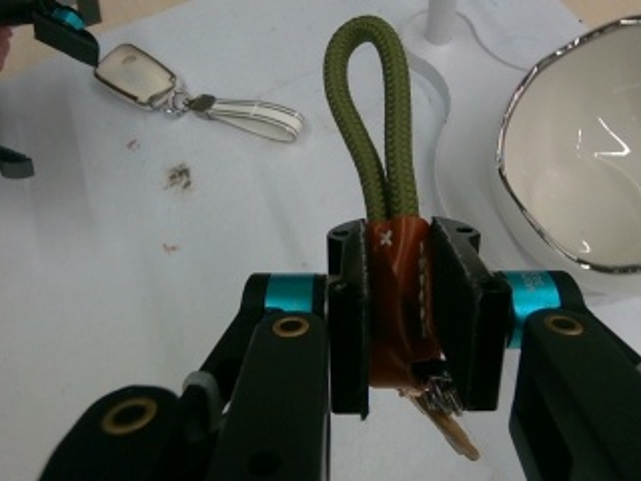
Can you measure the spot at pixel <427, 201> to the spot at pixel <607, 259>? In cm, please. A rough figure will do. 11
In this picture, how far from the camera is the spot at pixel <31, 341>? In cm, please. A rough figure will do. 29
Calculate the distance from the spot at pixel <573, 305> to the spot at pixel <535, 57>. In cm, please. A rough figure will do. 32
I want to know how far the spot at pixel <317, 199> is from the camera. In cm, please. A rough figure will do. 30
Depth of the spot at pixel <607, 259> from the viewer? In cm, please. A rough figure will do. 24
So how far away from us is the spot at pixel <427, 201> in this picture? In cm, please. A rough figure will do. 29
